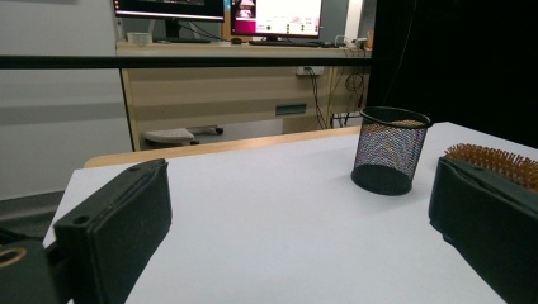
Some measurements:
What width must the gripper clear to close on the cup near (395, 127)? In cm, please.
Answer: 7.5 centimetres wide.
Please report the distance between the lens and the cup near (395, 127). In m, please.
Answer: The cup near (395, 127) sits about 0.323 metres away.
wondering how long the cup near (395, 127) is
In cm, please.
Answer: Roughly 12.4 centimetres.
